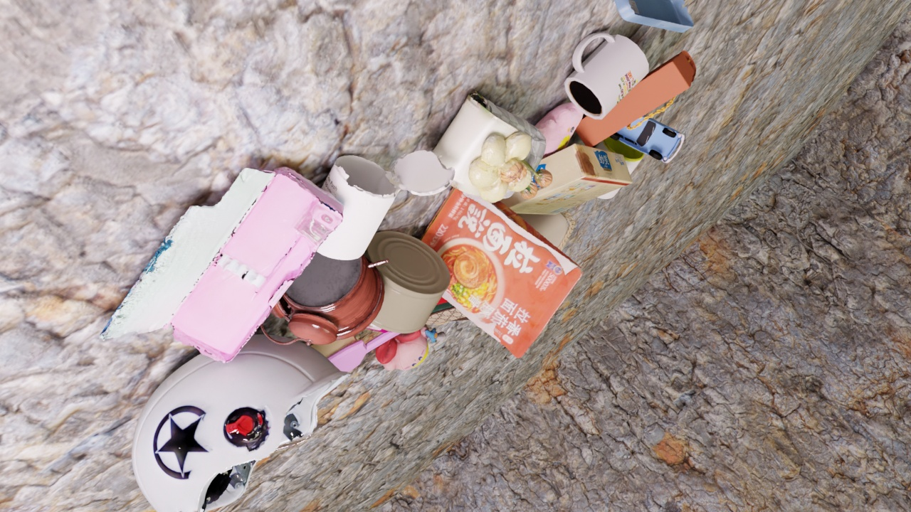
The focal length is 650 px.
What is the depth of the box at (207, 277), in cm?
65.7
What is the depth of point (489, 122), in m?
0.77
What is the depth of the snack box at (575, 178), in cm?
105.1
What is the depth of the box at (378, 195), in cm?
73.3
